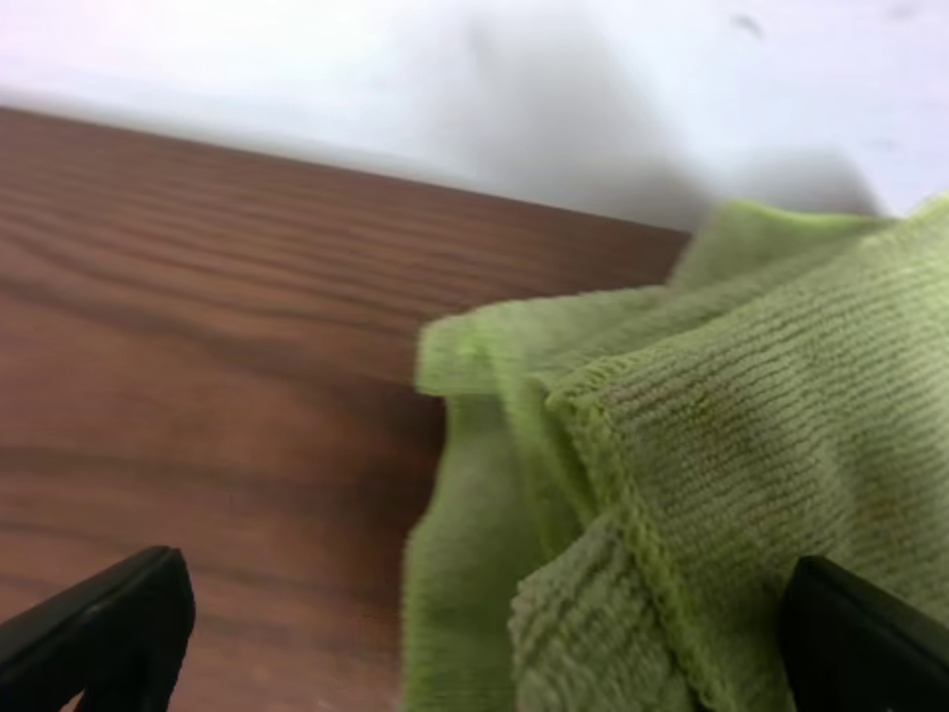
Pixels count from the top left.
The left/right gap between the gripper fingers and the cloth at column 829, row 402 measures 0.065 m to the right.
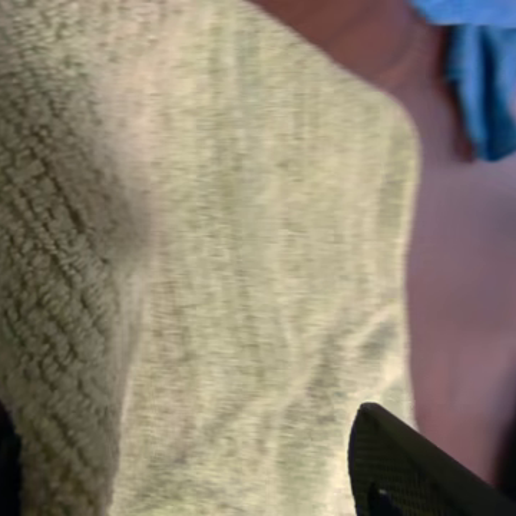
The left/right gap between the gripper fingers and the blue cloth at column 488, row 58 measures 0.205 m to the right.
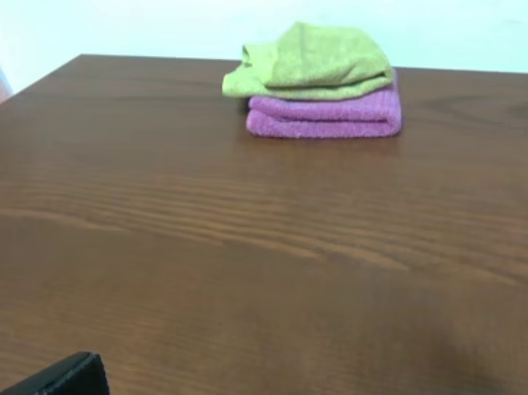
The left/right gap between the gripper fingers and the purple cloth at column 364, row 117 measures 0.044 m to the right.
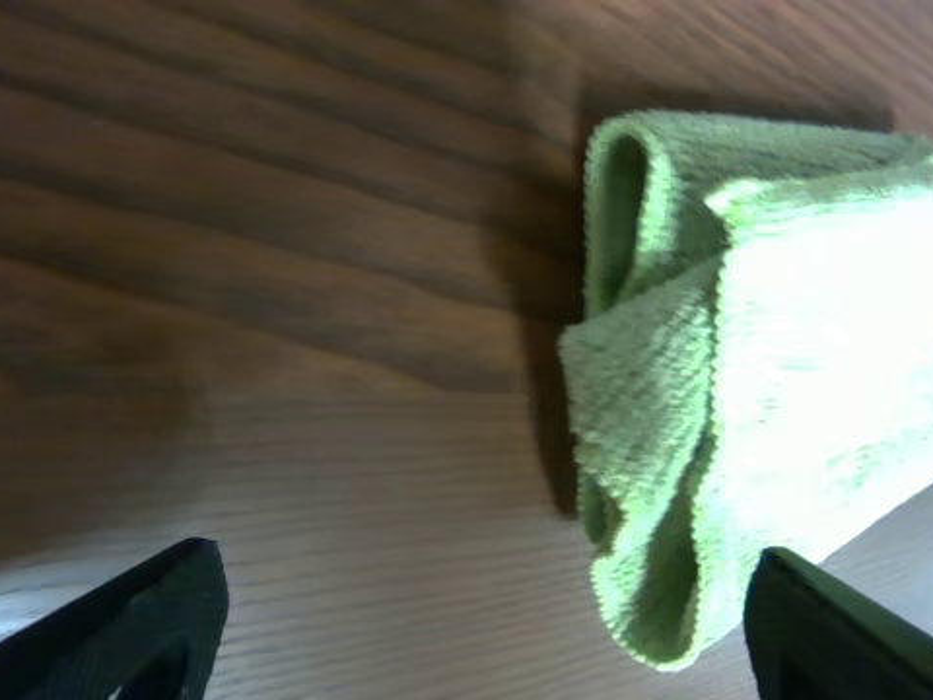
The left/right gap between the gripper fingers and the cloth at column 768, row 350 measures 0.060 m to the right.
